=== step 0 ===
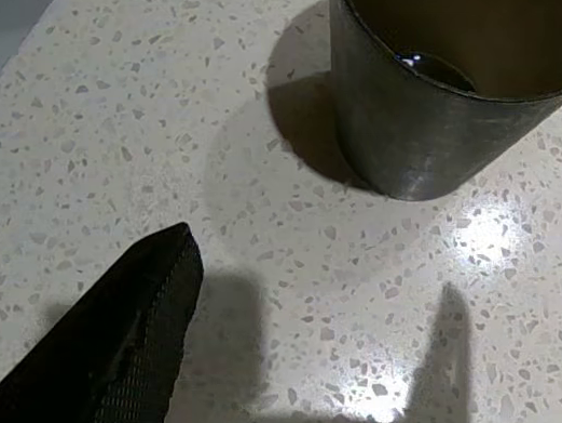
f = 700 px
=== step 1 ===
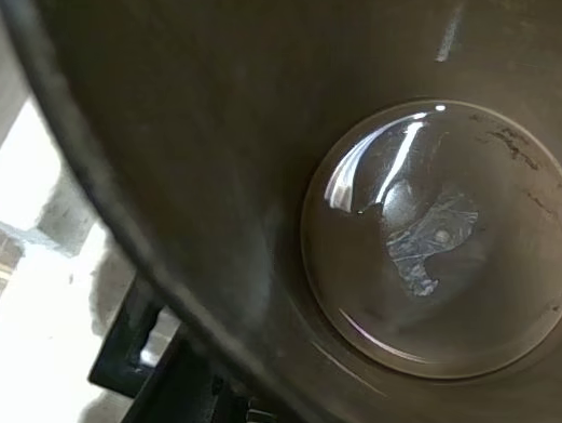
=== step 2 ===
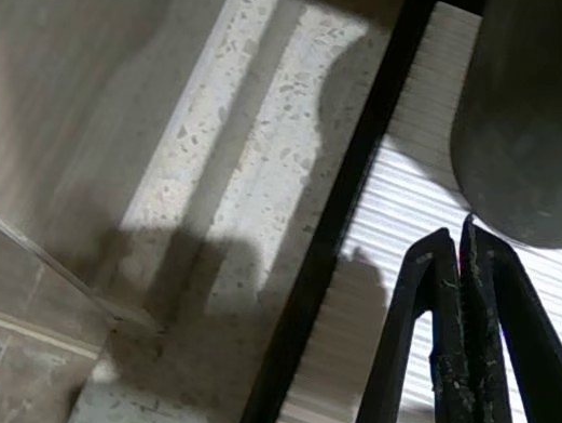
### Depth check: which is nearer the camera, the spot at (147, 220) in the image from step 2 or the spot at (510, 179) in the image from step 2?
spot at (510, 179) in the image from step 2

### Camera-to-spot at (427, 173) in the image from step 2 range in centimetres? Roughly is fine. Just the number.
21

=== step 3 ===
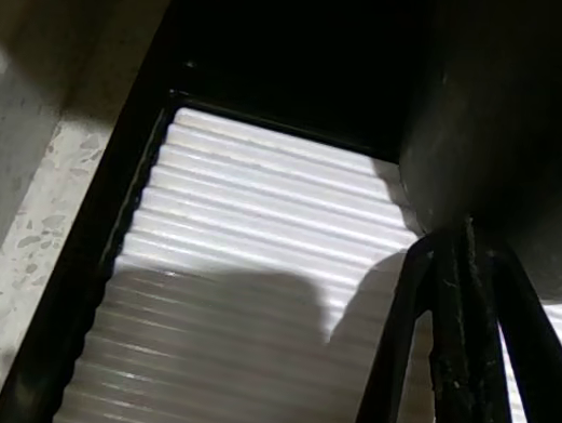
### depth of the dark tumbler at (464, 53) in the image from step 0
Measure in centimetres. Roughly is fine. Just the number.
27

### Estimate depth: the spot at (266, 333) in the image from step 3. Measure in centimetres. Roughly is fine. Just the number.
14

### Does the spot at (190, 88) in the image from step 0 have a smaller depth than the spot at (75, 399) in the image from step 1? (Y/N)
N

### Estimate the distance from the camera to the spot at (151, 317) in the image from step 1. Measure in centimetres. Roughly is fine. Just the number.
19

